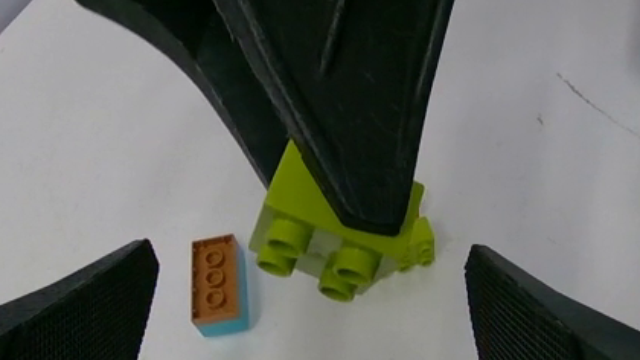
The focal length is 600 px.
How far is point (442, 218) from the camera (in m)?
0.452
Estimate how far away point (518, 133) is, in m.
0.490
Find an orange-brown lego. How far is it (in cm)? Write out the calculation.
Position in the image: (217, 296)
Opposite edges: (192, 280), (238, 280)
Size in pixels = 238 - 192 = 46 px
Physical size ≈ 3.3 cm
Distance from the camera = focal length × physical size / size in pixels = 600 × 3.3 / 46 = 43.0 cm
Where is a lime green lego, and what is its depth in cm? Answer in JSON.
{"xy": [300, 235], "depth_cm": 12.7}
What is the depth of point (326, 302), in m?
0.425
